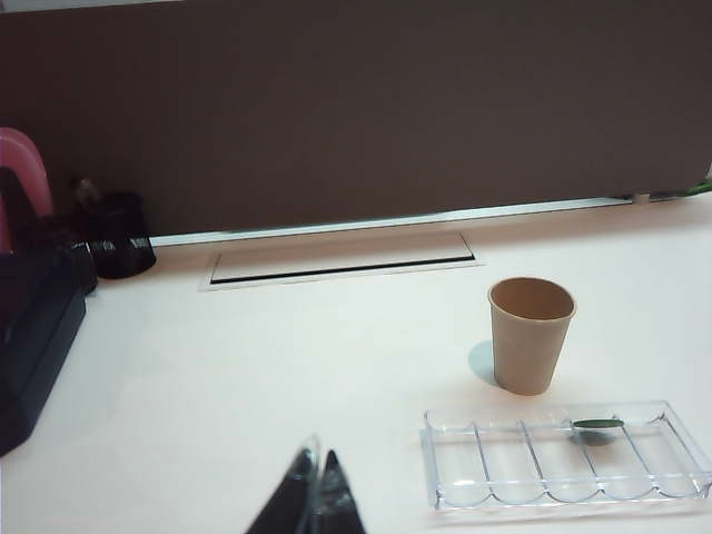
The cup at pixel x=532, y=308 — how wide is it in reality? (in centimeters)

about 6.0 centimetres

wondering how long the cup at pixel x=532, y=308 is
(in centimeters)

about 10.9 centimetres

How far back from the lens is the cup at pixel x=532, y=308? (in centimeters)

about 49.5 centimetres

